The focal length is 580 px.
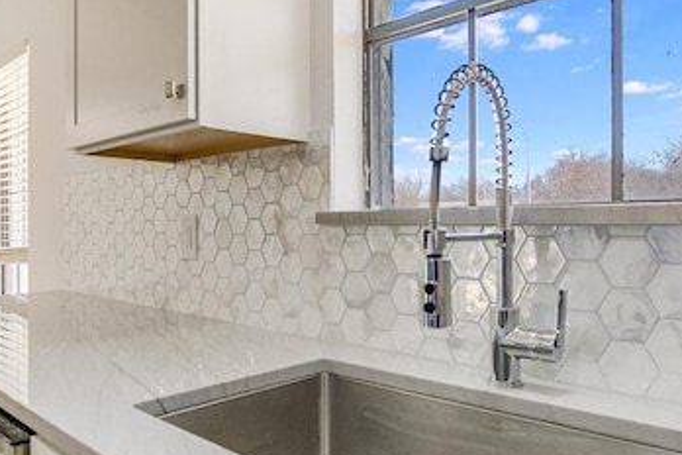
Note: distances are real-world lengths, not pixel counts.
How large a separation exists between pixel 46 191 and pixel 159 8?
1.60 meters

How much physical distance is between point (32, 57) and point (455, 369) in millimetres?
2463

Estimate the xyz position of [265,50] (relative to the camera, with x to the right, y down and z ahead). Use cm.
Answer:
(-17, -40, 131)

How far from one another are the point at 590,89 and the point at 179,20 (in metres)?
0.84

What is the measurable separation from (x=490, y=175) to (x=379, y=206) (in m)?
0.30

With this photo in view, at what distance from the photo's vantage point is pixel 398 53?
1.39m

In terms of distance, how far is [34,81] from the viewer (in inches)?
103

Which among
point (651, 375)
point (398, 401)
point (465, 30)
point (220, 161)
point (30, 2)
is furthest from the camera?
point (30, 2)

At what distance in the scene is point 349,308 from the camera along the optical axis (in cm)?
128

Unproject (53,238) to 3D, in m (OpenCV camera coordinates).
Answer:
(-1.24, 0.05, 2.54)

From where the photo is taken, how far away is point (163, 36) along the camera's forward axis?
1.29 metres

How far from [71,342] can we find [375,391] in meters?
0.71

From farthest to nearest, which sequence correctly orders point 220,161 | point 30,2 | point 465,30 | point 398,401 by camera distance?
1. point 30,2
2. point 220,161
3. point 465,30
4. point 398,401

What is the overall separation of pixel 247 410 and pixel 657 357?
66 cm

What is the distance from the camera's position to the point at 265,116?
1.31 meters

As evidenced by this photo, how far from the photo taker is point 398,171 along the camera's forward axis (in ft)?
4.51

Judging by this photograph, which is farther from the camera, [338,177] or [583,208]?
[338,177]

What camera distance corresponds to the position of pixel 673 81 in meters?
0.96

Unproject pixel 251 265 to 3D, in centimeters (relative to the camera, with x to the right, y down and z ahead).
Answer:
(-23, 10, 152)

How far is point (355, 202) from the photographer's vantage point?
1.37 m

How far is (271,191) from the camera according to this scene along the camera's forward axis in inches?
58.0

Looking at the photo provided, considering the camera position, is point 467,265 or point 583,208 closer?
point 583,208
